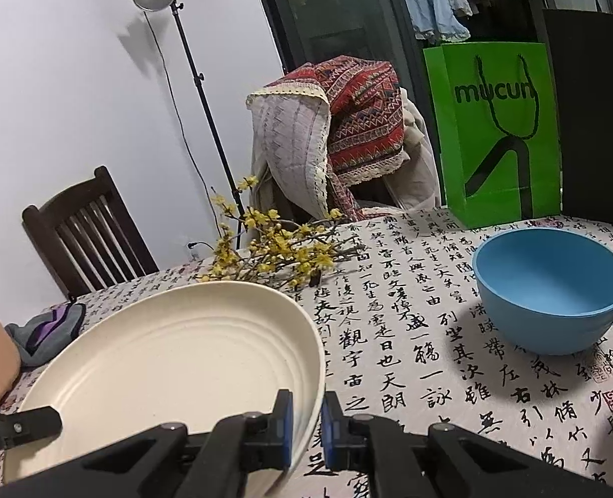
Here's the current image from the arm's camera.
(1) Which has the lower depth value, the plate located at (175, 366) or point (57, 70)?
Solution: plate located at (175, 366)
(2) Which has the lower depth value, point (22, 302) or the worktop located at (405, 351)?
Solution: worktop located at (405, 351)
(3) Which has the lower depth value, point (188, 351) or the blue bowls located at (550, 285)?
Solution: point (188, 351)
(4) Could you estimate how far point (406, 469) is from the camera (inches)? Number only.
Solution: 2.4
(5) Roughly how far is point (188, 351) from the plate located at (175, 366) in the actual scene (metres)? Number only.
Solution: 0.013
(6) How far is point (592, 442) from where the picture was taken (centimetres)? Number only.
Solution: 18.3
